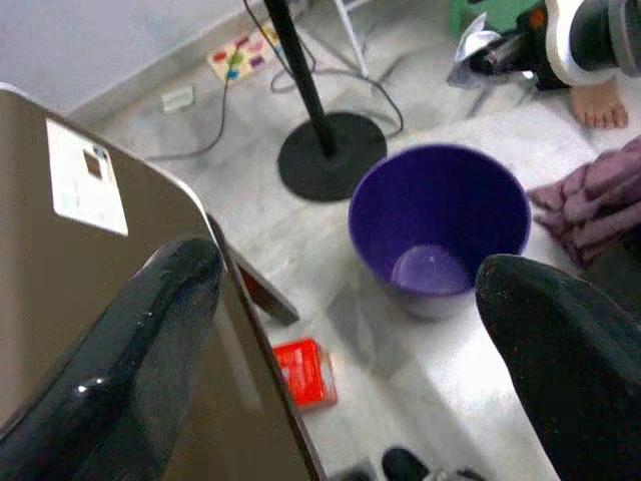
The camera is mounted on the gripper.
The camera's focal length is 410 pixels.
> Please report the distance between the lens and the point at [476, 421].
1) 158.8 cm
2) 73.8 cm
2
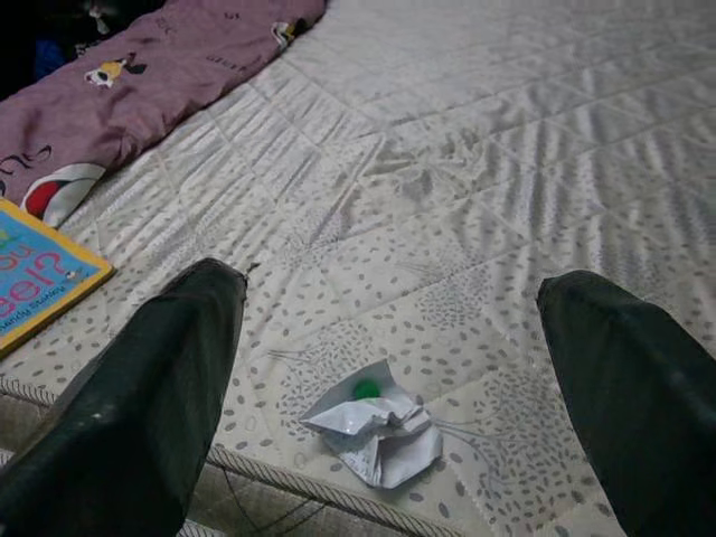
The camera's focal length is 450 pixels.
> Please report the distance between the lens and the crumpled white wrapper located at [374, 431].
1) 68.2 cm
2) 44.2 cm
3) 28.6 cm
3
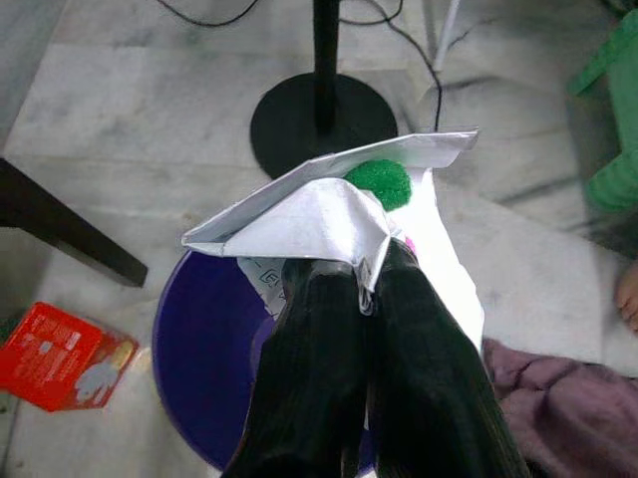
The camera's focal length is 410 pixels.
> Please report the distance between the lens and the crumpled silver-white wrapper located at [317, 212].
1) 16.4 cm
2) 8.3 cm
2
